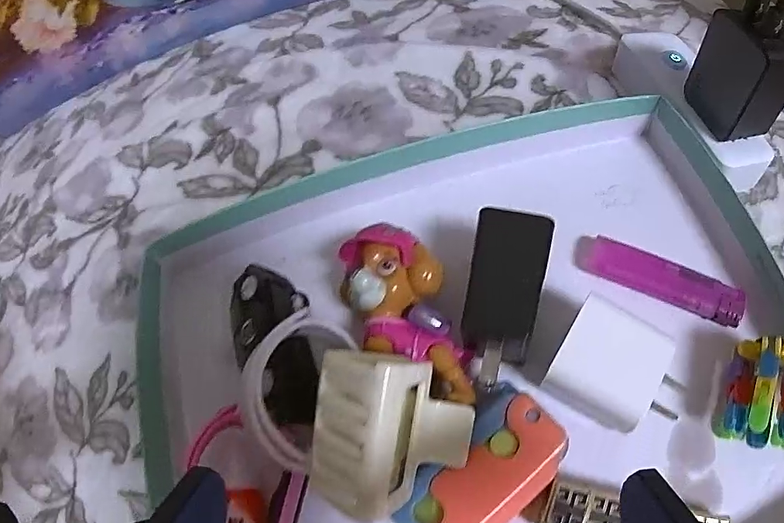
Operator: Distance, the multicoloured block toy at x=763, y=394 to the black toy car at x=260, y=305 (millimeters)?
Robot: About 208 mm.
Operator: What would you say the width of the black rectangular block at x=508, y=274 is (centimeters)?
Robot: About 2.7 cm.
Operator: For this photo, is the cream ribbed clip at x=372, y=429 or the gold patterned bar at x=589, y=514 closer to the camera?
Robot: The cream ribbed clip.
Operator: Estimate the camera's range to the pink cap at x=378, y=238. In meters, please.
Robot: About 0.188 m.
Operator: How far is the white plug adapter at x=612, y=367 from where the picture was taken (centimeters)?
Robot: About 16.7 cm.
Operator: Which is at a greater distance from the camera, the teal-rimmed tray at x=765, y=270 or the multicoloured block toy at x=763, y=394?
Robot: The teal-rimmed tray.
